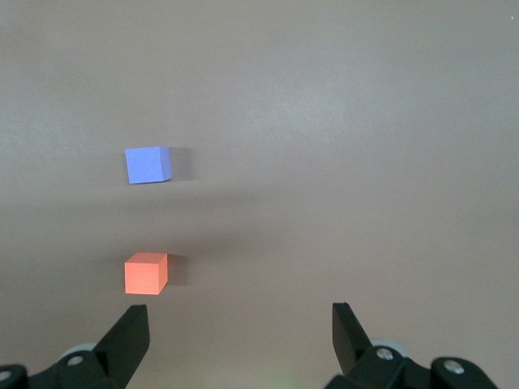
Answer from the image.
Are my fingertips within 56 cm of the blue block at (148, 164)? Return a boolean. true
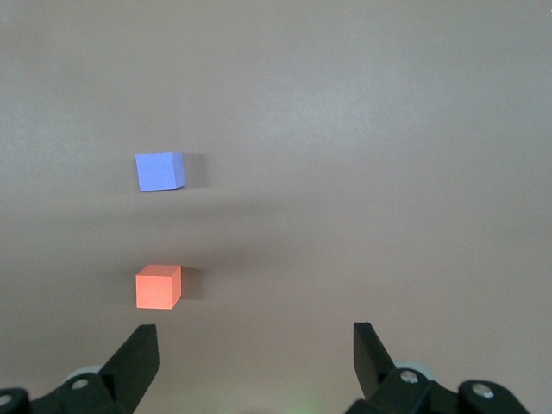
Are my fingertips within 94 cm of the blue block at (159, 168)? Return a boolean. true
